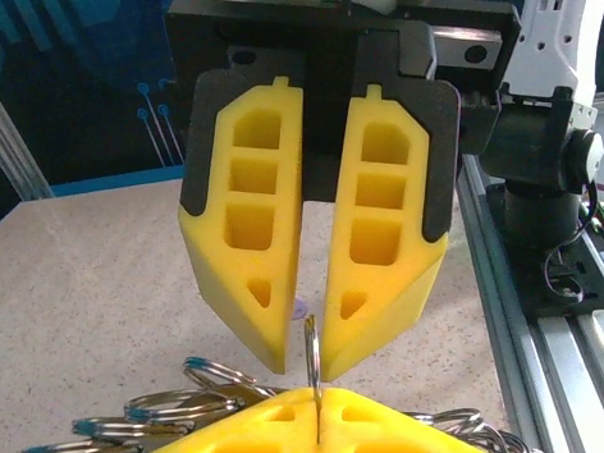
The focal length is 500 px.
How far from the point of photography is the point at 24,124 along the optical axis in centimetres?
84.1

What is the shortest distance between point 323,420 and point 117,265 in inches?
23.15

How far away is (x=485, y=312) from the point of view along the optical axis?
42.2 cm

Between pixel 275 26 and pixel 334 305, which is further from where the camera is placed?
pixel 275 26

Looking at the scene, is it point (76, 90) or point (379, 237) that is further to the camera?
point (76, 90)

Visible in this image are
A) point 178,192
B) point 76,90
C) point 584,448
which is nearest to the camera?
point 584,448

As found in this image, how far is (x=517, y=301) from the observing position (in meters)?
0.419

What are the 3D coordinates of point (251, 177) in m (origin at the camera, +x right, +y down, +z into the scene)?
(-0.012, -0.011, 0.117)

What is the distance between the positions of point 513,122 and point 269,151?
0.326 metres

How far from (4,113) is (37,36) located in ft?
0.510

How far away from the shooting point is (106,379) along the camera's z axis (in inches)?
17.97

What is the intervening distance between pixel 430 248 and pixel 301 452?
5.6 cm

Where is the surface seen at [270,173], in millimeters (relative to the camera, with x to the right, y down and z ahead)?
(-7, -12, 117)

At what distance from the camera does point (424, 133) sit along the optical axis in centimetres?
11.6

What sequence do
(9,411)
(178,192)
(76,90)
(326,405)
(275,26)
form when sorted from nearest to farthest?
(326,405) → (275,26) → (9,411) → (178,192) → (76,90)

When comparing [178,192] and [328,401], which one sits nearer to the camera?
[328,401]

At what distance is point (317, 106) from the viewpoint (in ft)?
0.477

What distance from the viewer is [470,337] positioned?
0.398 metres

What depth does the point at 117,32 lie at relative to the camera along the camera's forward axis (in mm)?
734

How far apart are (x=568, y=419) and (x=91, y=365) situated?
0.410 metres

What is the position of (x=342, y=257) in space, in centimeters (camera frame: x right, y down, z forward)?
(0.9, 0.7, 10.7)

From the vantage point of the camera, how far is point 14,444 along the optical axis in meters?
0.418

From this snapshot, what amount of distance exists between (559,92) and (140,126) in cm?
64.5
